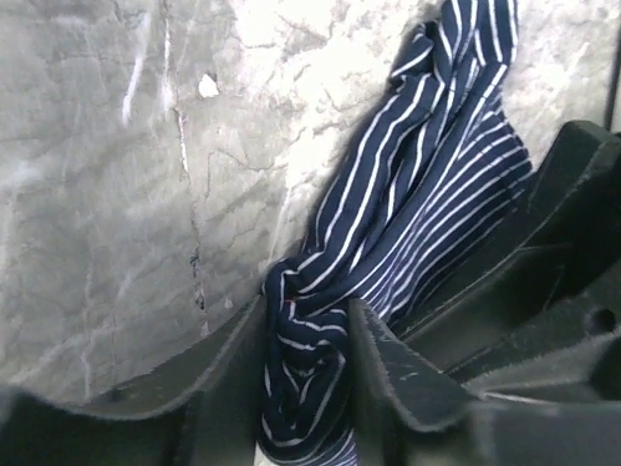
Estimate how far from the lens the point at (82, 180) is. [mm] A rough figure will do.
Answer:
Around 109mm.
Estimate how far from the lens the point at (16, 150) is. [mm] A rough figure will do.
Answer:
Around 99mm.
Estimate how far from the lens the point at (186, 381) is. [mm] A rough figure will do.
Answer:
Around 82mm.
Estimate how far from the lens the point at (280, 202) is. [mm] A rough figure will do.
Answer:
Around 149mm.
